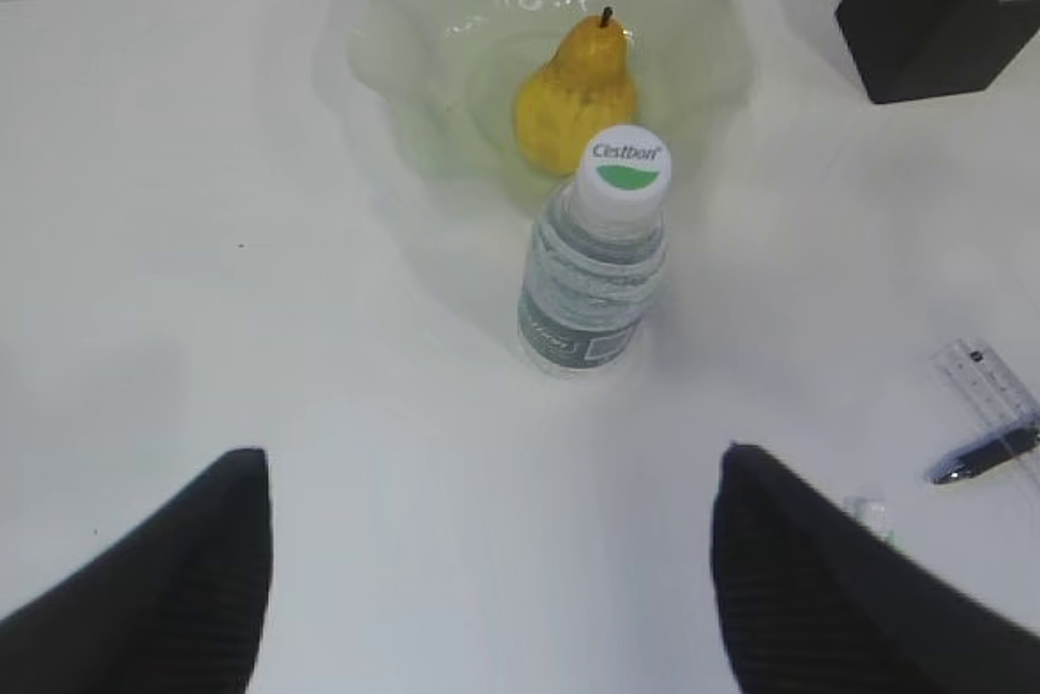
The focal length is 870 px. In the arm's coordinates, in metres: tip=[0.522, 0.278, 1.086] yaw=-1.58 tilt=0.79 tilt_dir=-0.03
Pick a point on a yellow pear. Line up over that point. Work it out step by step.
Yellow pear: at (578, 96)
Going straight down, the gripper lands at: (463, 623)
Gap right in the picture ≈ 0.054 m
Gap up in the picture ≈ 0.250 m
Picture right, in the arm's axes = (cos(yaw), sin(yaw)) = (cos(-1.58), sin(-1.58)) = (-0.009, -1.000)
Picture up, in the arm's axes = (-sin(yaw), cos(yaw)) = (1.000, -0.009)
Move = gap right × picture right + gap up × picture up = 0.054 × (-0.009, -1.000) + 0.250 × (1.000, -0.009) = (0.250, -0.056) m
Target = tip + move = (0.522, 0.278) + (0.250, -0.056) = (0.772, 0.222) m
Length of the move = √(0.250² + (-0.056)²) = 0.256 m
Lined up before the move (within 0.02 m)? 0.256 ≥ 0.02, so no
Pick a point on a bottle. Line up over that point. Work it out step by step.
Bottle: at (599, 246)
Going straight down, the gripper lands at: (463, 623)
Gap right in the picture ≈ 0.047 m
Gap up in the picture ≈ 0.125 m
Picture right, in the arm's axes = (cos(yaw), sin(yaw)) = (cos(-1.58), sin(-1.58)) = (-0.009, -1.000)
Picture up, in the arm's axes = (-sin(yaw), cos(yaw)) = (1.000, -0.009)
Move = gap right × picture right + gap up × picture up = 0.047 × (-0.009, -1.000) + 0.125 × (1.000, -0.009) = (0.125, -0.048) m
Target = tip + move = (0.522, 0.278) + (0.125, -0.048) = (0.647, 0.230) m
Length of the move = √(0.125² + (-0.048)²) = 0.134 m
Lined up before the move (within 0.02 m)? 0.134 ≥ 0.02, so no
